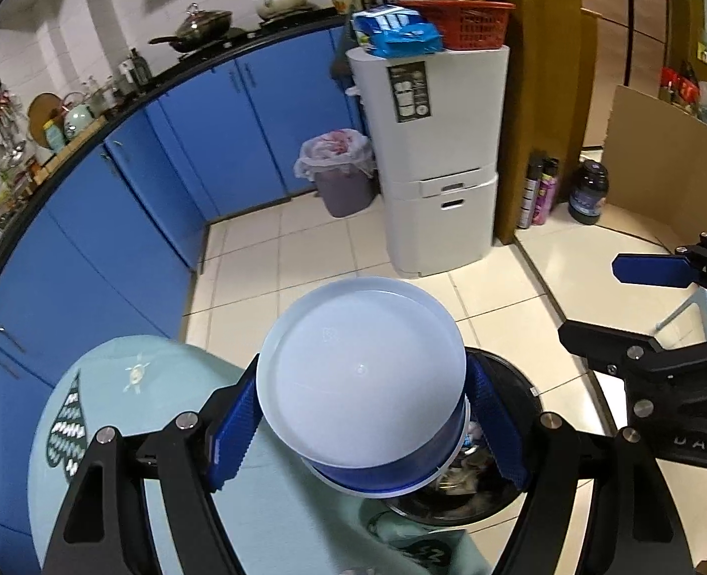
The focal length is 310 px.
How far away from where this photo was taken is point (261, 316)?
106.0 centimetres

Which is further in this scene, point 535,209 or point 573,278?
point 535,209

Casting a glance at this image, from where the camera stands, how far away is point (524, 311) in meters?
0.85

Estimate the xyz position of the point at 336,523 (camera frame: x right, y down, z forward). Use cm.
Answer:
(-1.5, 18.1, 18.5)

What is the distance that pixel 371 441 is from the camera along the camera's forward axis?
0.08 metres

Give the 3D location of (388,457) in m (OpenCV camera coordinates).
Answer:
(0.009, 0.047, 0.076)

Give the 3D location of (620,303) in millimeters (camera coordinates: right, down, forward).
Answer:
(870, 56, 722)

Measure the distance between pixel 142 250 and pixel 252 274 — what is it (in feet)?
1.52

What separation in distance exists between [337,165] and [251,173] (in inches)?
18.61

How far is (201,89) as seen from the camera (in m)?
0.94

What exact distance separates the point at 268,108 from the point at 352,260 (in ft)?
2.37

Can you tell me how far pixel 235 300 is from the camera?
1133mm

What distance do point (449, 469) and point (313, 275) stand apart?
2.727 feet

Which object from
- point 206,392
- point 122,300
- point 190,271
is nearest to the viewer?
point 206,392

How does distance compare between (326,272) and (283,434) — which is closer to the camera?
(283,434)

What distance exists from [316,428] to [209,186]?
149.2 centimetres

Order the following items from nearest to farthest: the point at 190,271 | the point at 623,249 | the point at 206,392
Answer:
the point at 206,392 → the point at 623,249 → the point at 190,271

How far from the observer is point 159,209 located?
3.371 ft

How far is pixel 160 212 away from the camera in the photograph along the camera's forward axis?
3.395ft

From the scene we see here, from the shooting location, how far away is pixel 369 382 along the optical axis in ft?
0.30

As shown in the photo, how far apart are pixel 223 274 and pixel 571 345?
131.3 cm

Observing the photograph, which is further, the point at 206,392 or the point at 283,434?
the point at 206,392

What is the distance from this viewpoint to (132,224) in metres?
0.86
